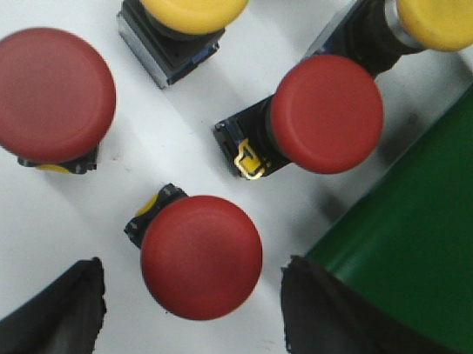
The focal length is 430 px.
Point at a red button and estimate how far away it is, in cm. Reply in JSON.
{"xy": [201, 256], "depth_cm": 12.9}
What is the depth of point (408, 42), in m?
0.156
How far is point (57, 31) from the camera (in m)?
0.122
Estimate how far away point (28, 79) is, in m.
0.119
